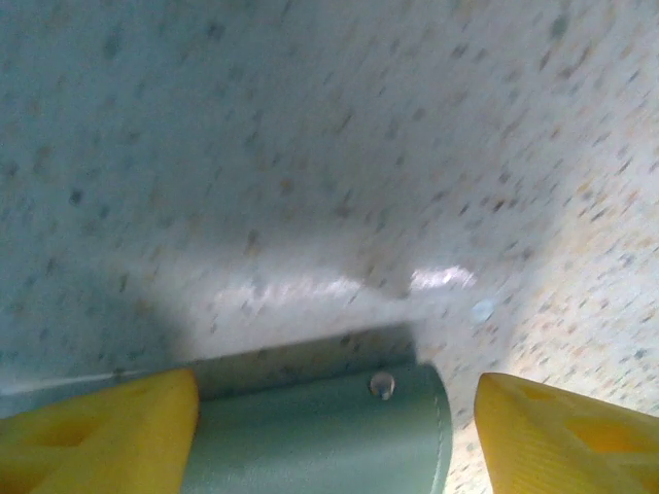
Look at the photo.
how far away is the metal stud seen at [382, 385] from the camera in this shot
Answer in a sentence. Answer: The depth of the metal stud seen at [382, 385] is 10.3 cm.
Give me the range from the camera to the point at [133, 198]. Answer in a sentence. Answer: The point at [133, 198] is at a depth of 7.9 cm.
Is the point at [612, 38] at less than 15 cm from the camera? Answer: Yes.
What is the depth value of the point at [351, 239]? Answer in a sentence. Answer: From the lens, the point at [351, 239] is about 9.4 cm away.
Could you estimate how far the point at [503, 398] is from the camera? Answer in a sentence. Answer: The distance between the lens and the point at [503, 398] is 8.0 cm.
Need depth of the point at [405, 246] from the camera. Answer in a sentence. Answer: The estimated depth of the point at [405, 246] from the camera is 9.8 cm.
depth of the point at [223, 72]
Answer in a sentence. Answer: Relative to the camera, the point at [223, 72] sits at a depth of 7.3 cm.
